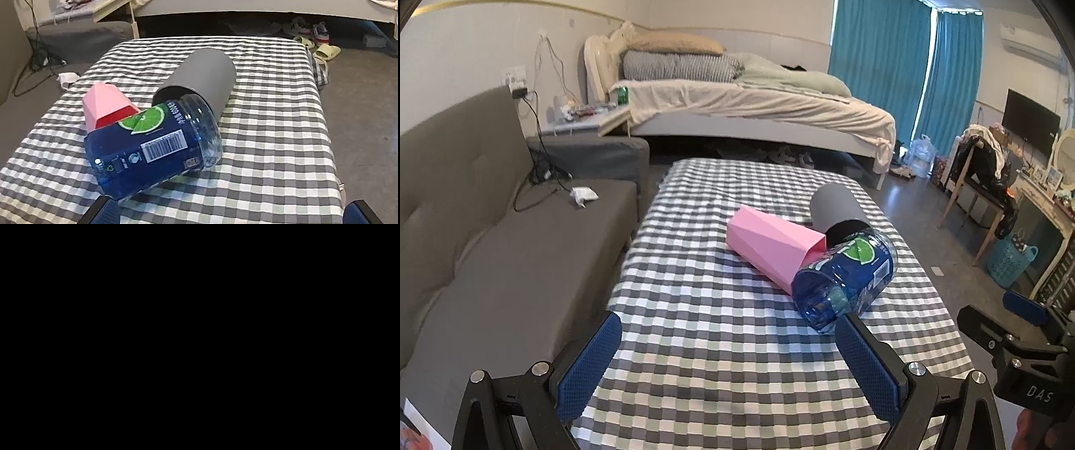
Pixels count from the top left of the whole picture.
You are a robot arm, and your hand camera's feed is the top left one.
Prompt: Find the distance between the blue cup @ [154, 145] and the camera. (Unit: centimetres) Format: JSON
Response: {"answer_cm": 20}

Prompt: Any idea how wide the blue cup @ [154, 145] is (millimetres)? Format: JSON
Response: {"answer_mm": 60}

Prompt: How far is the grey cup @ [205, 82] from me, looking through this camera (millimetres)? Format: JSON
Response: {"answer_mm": 275}

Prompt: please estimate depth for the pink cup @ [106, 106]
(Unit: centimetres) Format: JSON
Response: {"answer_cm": 24}

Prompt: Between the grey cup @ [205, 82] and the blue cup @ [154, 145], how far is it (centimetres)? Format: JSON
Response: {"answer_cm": 10}

